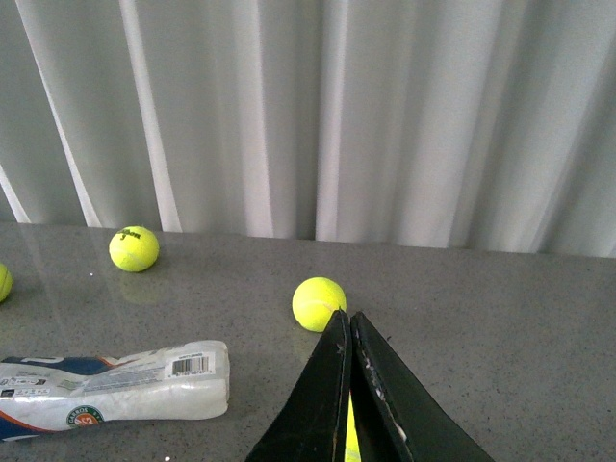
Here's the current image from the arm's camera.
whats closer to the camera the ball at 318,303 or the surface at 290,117 ball at 318,303
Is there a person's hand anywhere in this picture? No, there isn't one.
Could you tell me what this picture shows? Several yellow-green tennis balls and a white printed tube-shaped package sit on a dark surface in front of a pale grey curtain, with a dark pointed gripper reaching in from the bottom.
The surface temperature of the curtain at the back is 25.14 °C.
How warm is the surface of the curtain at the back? The curtain's surface is at 25.14 °C.
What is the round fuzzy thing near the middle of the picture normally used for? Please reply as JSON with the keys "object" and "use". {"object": "tennis ball", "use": "being hit back and forth with rackets in a game of tennis"}
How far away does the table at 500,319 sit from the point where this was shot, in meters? 0.521
